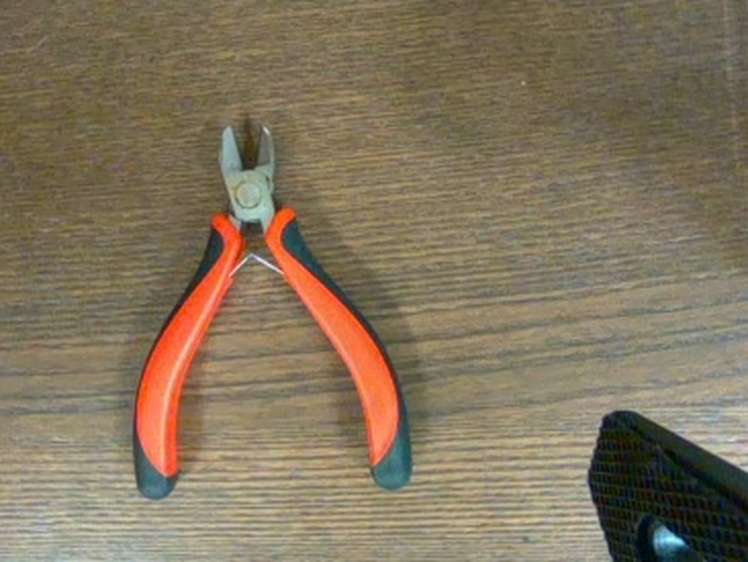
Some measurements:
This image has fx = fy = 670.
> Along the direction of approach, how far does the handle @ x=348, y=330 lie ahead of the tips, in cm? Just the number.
7.8
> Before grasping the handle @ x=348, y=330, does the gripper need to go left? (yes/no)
no
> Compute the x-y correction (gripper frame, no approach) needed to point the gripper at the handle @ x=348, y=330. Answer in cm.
1.8 right, 3.5 down
